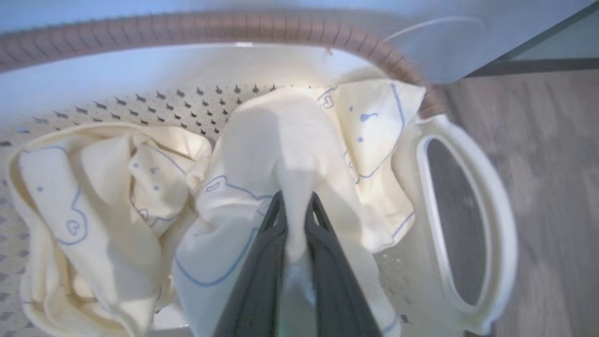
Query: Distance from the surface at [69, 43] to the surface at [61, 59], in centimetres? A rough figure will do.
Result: They're about 1 cm apart.
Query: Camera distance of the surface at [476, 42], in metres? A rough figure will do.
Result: It's roughly 0.21 m from the lens.
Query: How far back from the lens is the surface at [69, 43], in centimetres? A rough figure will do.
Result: Roughly 11 cm.
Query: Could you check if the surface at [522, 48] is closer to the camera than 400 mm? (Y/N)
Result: Y.
